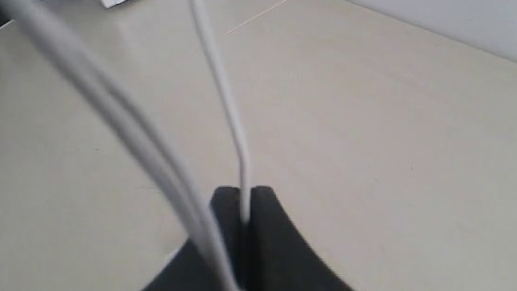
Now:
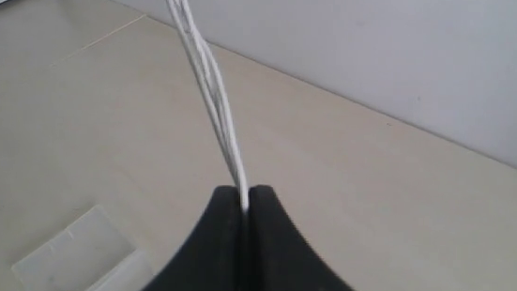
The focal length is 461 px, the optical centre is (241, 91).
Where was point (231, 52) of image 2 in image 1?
[415, 27]
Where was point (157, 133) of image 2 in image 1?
[323, 120]
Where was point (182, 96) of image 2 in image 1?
[353, 78]
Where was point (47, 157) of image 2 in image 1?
[204, 137]
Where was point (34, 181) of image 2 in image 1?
[190, 162]
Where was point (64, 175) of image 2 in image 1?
[220, 158]
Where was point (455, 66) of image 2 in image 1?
out of view
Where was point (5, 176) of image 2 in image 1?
[163, 154]
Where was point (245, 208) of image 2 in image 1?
on the gripper
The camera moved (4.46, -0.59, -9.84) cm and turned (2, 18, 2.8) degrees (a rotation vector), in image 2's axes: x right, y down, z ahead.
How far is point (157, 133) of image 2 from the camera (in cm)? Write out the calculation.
Same point in image 1: (323, 120)
Lens distortion: small
With the camera's turn undone = (323, 120) rotated by (-2, -18, -2.8) degrees = (179, 136)
Disparity in x = 179 - 157 = 22 px
Pixels from centre = 179 - 241 = -62 px
Depth = (focal length * move right - pixels from centre * move ahead) / disparity = (461 * 4.46 - (-62) * (-9.84)) / 22 = (2056.06 - 610.08) / 22 = 1445.98 / 22 = 65.7 cm
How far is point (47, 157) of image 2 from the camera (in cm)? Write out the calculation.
Same point in image 1: (204, 137)
Lens distortion: small
With the camera's turn undone = (204, 137) rotated by (-2, -18, -2.8) degrees = (52, 163)
Disparity in y = 163 - 157 = 6 px, too small to triangulate
Depth by eye: about 67.1 cm
